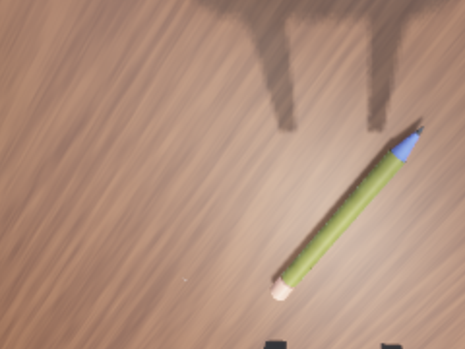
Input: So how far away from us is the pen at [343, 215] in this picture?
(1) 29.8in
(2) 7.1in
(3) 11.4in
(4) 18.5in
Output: 2
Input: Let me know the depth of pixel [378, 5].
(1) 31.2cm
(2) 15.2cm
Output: 2
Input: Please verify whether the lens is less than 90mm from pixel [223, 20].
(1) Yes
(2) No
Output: 2
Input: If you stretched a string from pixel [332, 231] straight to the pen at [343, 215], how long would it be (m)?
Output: 0.009m
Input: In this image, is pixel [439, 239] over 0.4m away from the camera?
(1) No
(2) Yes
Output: 1
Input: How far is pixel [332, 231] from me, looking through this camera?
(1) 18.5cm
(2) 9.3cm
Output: 1
